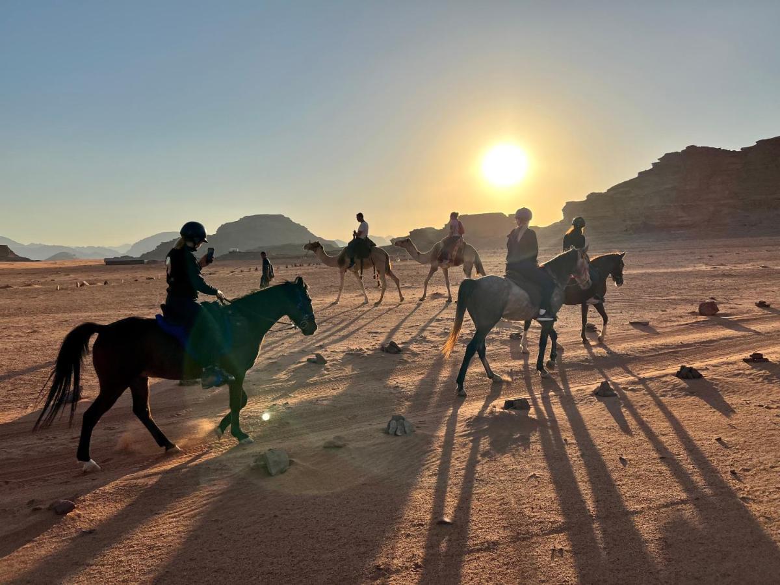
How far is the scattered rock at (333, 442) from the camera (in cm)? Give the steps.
Edges: (322, 445), (346, 444)
Actual size ~ 31.1 cm
Size in pixels = sqrt((346 - 322)**2 + (445 - 444)**2) = 24 px
Focal length ~ 450 px
Distance = focal length * actual size / size in pixels = 450 * 31.1 / 24 = 583.1 cm
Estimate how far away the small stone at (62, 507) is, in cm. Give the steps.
Edges: (49, 508), (75, 506)
Actual size ~ 26.2 cm
Size in pixels = sqrt((75 - 49)**2 + (508 - 506)**2) = 26 px
Distance = focal length * actual size / size in pixels = 450 * 26.2 / 26 = 453.5 cm
